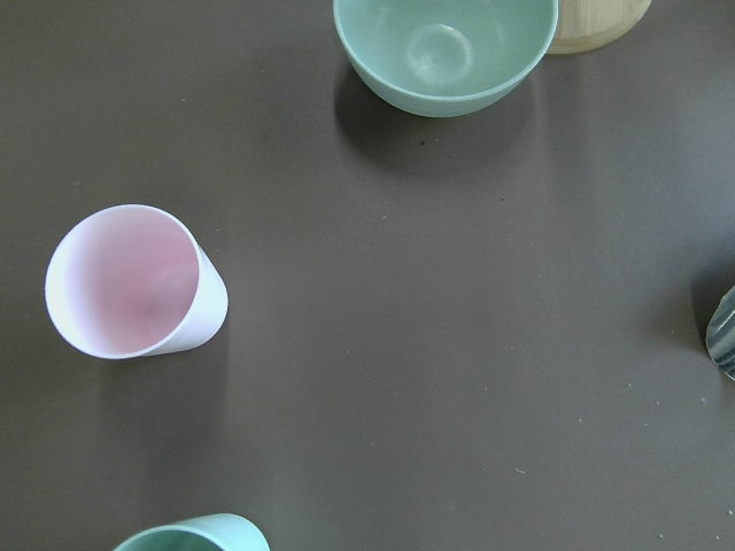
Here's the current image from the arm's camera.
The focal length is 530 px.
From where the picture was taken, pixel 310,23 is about 0.383 meters away.
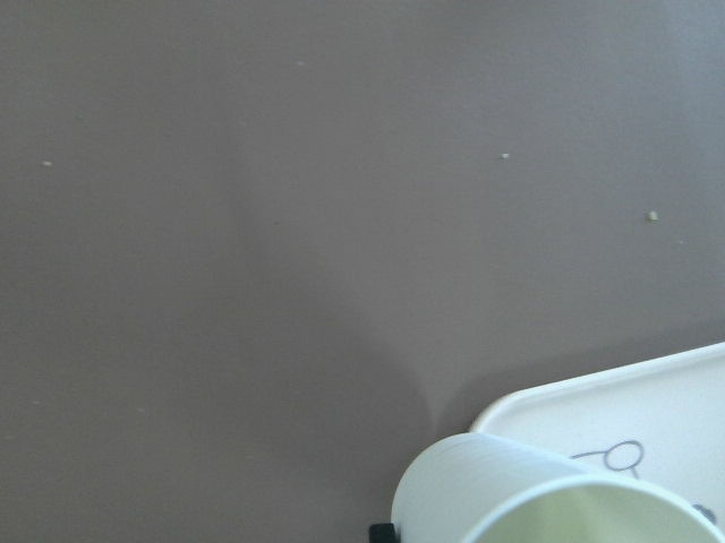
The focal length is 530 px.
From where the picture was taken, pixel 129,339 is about 0.194 meters away.
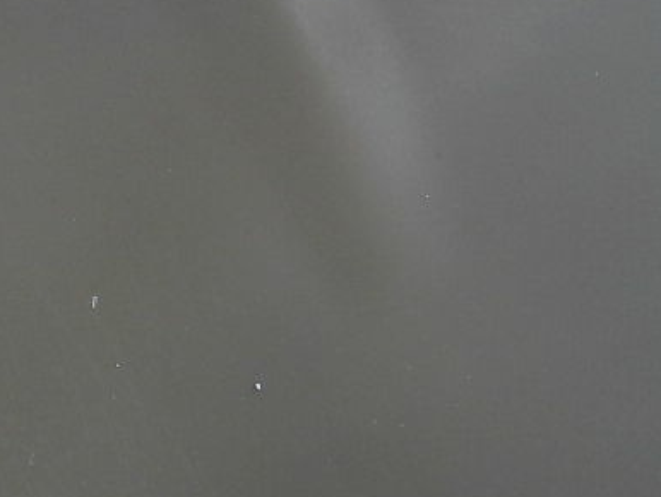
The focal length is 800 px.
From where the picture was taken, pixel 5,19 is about 0.442 meters away.
